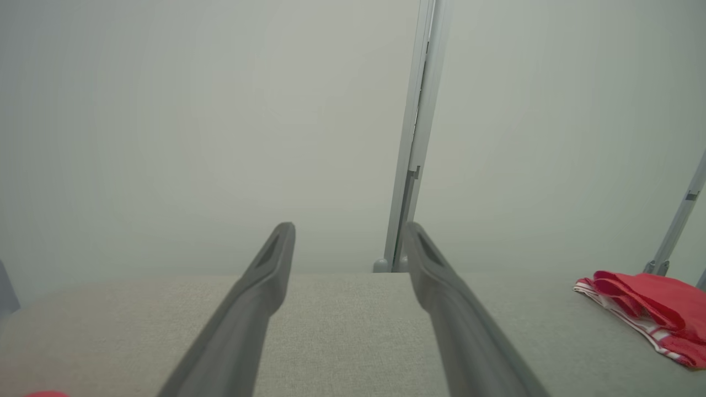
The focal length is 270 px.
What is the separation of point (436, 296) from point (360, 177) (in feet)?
1.898

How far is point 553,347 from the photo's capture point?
0.994 feet

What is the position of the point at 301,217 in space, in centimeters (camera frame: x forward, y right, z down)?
(64.7, -12.1, 1.3)

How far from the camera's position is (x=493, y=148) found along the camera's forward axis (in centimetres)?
67.0

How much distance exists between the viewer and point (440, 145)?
65.7 centimetres

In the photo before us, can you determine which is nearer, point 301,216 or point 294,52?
point 294,52

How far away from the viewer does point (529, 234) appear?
757mm

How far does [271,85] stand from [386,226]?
42.0 centimetres

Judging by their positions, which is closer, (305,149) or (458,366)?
(458,366)

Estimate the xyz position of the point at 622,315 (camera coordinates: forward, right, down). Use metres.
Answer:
(0.360, 0.378, 0.145)

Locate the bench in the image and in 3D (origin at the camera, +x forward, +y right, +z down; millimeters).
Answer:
[342,331], at (300, -12, 133)

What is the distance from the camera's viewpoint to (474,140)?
65.9cm

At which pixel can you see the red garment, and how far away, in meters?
[651,308], 0.325 meters

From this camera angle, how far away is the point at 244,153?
0.579 m

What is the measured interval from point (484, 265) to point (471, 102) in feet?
1.475

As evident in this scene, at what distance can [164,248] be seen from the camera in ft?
2.009

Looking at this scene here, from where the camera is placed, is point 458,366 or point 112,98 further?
point 112,98

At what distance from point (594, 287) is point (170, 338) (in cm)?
57.6

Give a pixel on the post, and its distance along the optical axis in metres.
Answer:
(411, 165), 0.667 metres

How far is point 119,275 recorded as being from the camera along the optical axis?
61.5cm
